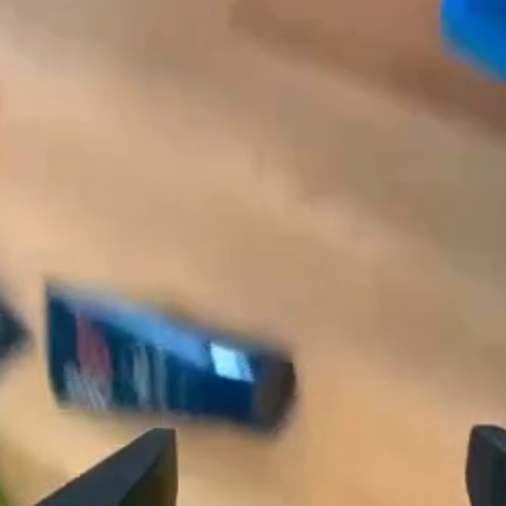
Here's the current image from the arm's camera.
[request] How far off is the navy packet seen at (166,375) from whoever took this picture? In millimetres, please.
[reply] ~226 millimetres
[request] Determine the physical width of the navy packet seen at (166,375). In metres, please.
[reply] ~0.035 metres
